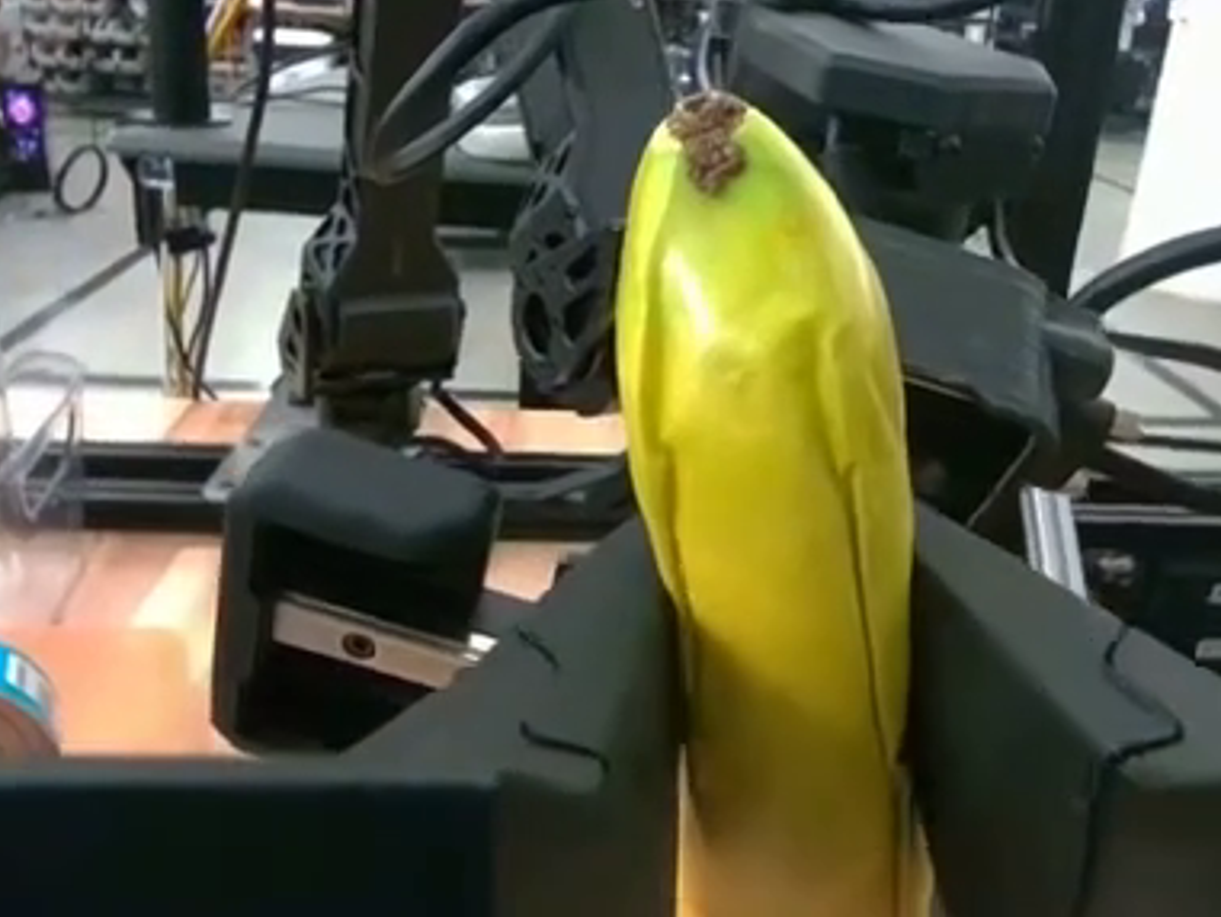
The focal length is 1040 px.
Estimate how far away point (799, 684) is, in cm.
8.1
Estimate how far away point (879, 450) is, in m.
0.080
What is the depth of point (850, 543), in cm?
7.9
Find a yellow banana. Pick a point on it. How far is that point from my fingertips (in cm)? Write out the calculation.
Where the fingertips would meet: pixel (787, 537), depth: about 11.0 cm
Yellow banana: pixel (757, 341), depth: about 7.7 cm
Forward = object depth - fingertip depth = 7.7 - 11.0 = -3.3 cm
Right of the fingertips: about -0.5 cm
Down from the fingertips: about -2.0 cm
Distance = sqrt(forward^2 + right^2 + down^2) = sqrt((-3.3)^2 + (-0.5)^2 + (-2.0)^2) = 3.9 cm
